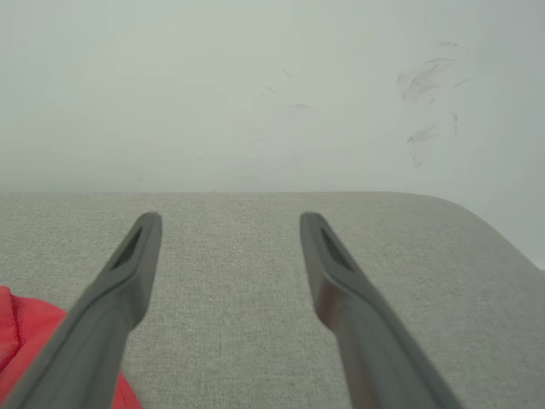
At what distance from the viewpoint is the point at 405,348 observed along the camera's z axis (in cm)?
7.0

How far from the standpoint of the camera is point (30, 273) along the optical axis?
279 mm

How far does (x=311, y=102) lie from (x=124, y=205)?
32.8 cm

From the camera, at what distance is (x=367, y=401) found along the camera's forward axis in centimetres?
6.8

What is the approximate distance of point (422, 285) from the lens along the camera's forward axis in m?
0.324

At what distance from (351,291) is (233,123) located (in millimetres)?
507

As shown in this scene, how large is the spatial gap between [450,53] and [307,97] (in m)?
0.220

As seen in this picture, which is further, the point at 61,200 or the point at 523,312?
the point at 61,200

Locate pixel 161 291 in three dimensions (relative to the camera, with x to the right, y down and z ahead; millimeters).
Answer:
(-91, 72, 277)

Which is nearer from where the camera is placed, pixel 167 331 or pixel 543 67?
pixel 167 331

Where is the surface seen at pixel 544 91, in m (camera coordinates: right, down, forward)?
(0.433, -0.181, 0.598)

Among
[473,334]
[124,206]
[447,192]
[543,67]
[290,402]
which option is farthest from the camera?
[447,192]

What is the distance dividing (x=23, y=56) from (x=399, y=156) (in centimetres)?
61.7

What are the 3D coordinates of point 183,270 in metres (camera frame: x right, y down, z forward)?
(-0.078, 0.058, 0.301)

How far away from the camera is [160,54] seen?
0.492 m

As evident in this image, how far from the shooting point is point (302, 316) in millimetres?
275

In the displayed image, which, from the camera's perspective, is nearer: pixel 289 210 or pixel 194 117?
pixel 289 210

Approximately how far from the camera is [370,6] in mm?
503

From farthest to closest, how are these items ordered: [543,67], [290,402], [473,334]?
1. [543,67]
2. [473,334]
3. [290,402]

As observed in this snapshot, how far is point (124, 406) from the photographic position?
0.184 metres

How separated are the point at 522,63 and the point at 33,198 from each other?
2.404 feet

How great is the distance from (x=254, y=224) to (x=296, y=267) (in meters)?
0.078

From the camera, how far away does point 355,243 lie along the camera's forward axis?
0.366 metres
